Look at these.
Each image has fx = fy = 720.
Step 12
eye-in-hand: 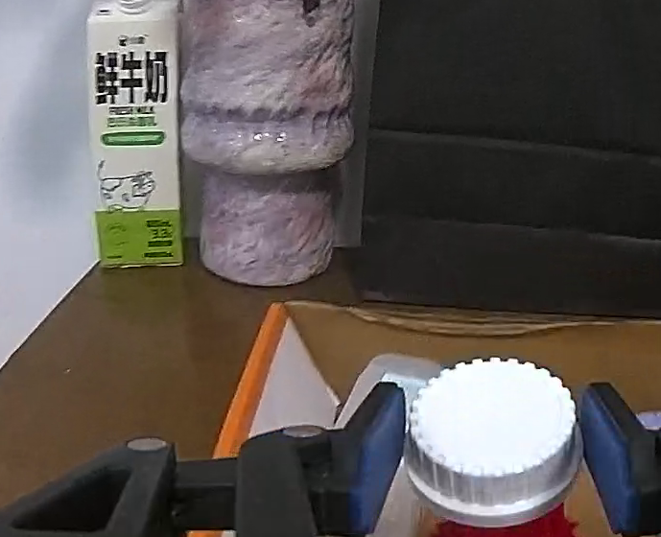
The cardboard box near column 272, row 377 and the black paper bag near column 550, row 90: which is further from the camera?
The black paper bag.
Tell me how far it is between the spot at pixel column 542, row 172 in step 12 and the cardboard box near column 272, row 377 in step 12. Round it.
27 cm.
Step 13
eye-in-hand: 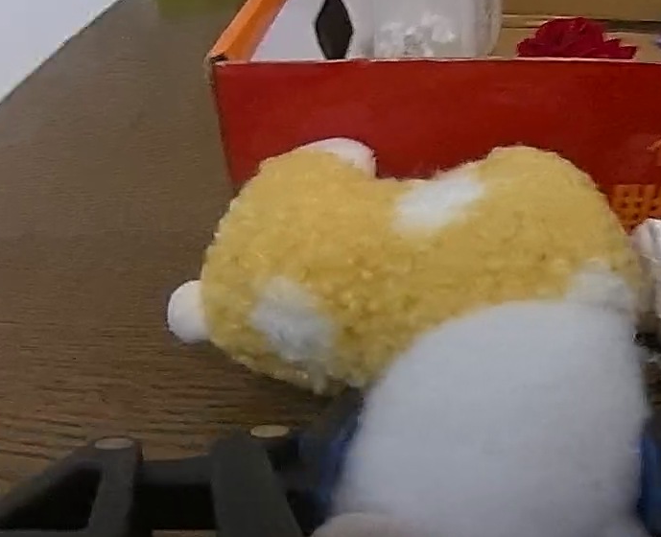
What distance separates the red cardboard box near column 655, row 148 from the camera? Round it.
17 cm.
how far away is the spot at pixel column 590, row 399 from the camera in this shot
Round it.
11 cm.
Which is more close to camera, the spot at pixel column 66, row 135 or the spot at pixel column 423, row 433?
The spot at pixel column 423, row 433.
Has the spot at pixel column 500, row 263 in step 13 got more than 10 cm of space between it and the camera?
Yes.
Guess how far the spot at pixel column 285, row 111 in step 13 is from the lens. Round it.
18 cm.
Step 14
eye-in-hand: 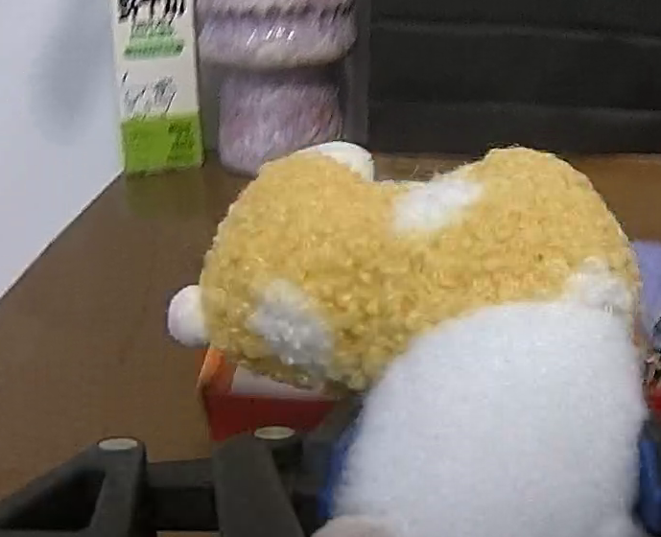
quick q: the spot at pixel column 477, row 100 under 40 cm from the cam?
No.
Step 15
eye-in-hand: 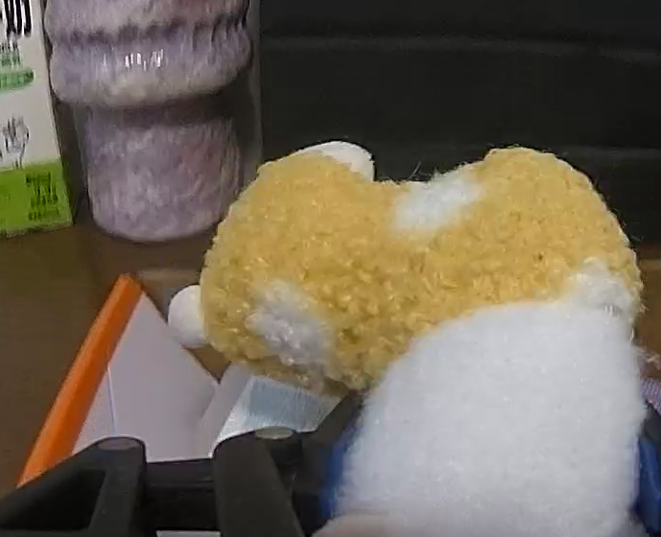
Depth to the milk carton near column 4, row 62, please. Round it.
42 cm.
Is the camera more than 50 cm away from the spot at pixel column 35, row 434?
No.
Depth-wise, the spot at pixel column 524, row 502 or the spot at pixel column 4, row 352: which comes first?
The spot at pixel column 524, row 502.
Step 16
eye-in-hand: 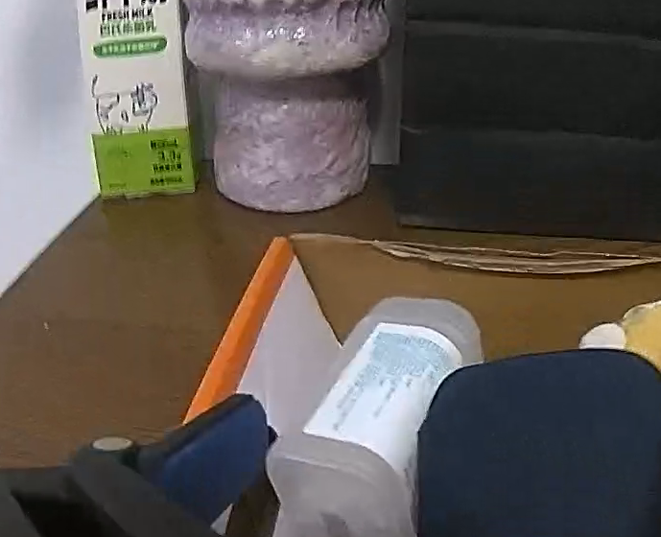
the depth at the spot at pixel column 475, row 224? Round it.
44 cm.
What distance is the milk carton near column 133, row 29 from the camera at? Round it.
44 cm.
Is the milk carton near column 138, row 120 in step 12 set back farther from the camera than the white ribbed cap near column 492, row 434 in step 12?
Yes.
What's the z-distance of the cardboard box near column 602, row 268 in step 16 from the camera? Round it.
27 cm.
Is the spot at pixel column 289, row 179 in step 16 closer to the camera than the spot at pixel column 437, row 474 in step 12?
No.
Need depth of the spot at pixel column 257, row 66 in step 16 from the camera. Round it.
40 cm.
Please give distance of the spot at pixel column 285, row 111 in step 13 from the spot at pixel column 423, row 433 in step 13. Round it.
10 cm.
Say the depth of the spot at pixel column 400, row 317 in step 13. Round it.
13 cm.
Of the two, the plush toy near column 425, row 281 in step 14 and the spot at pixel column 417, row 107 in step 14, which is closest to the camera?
The plush toy near column 425, row 281 in step 14.
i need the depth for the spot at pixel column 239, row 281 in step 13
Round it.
16 cm.
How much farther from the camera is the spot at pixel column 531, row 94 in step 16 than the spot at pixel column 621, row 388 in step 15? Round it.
28 cm.
